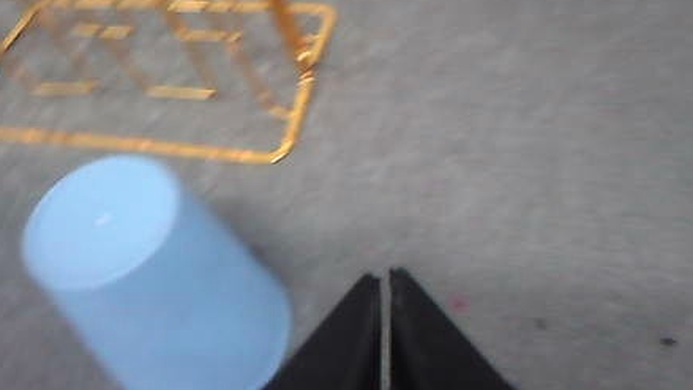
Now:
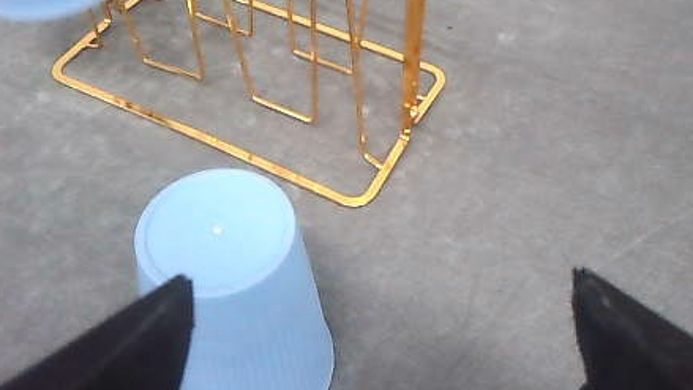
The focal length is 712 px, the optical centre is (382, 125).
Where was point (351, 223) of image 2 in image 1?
[275, 177]
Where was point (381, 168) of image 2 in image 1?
[291, 117]
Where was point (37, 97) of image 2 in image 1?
out of view
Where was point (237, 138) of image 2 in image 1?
[146, 134]
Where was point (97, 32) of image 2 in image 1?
out of view
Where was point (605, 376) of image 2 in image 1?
on the gripper
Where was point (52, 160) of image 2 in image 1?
out of view
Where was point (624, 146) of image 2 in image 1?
[516, 21]
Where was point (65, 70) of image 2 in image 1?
out of view
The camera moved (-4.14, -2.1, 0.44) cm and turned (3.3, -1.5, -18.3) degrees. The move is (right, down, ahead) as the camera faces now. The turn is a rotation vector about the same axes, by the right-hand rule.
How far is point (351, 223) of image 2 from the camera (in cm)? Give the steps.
In image 1: (275, 177)
Lens distortion: small
With the camera's turn undone = (275, 177) rotated by (-3.3, 1.5, 18.3) degrees = (276, 184)
Shift in x = 276 - 351 = -75 px
Pixels from centre = 276 - 382 = -106 px
Depth = (focal length * move right - pixels from centre * move ahead) / shift = (712 * (-4.14) - (-106) * 0.44) / (-75) = (-2947.68 - (-46.64)) / (-75) = -2901.04 / (-75) = 38.7 cm
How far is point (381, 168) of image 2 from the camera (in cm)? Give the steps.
In image 1: (291, 117)
Lens distortion: small
With the camera's turn undone = (291, 117) rotated by (-3.3, 1.5, 18.3) degrees = (310, 132)
Shift in x = 310 - 381 = -71 px
Pixels from centre = 310 - 382 = -72 px
Depth = (focal length * move right - pixels from centre * move ahead) / shift = (712 * (-4.14) - (-72) * 0.44) / (-71) = (-2947.68 - (-31.68)) / (-71) = -2916 / (-71) = 41.1 cm
